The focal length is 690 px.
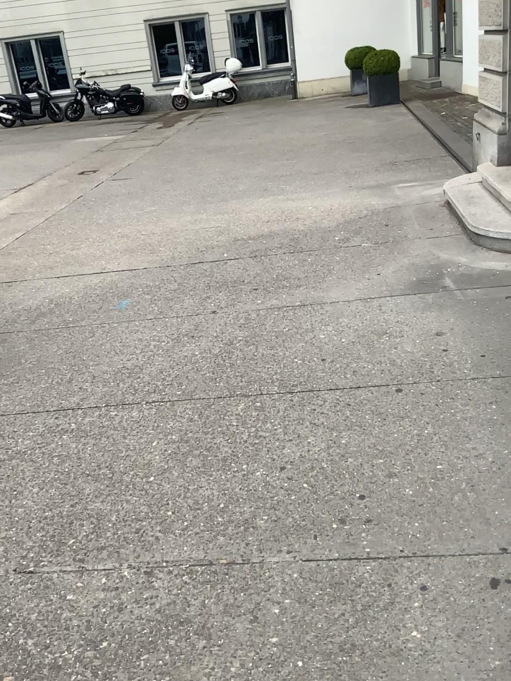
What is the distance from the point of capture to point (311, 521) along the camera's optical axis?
238 cm

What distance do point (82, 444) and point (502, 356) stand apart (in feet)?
6.46

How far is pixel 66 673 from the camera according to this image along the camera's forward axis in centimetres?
195

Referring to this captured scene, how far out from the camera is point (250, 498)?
255 cm

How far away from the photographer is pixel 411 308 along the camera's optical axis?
3890 mm

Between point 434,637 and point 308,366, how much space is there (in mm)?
1704

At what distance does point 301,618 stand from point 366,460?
2.60ft

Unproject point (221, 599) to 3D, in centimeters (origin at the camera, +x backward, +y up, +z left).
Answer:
(-212, -78, 10)

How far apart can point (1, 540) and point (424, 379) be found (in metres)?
1.88

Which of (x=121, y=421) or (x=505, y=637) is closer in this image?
(x=505, y=637)

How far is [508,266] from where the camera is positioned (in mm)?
4302

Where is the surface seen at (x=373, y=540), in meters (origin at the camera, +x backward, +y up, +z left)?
(-2.25, -0.65, -0.38)

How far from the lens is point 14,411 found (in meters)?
3.42

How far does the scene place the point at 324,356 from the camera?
11.5 ft

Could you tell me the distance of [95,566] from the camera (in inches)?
91.5

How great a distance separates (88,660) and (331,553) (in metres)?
0.78

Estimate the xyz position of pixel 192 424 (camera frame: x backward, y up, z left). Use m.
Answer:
(-3.08, -0.38, 0.28)

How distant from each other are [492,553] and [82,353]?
8.44 ft

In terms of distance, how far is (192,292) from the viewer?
4.64m
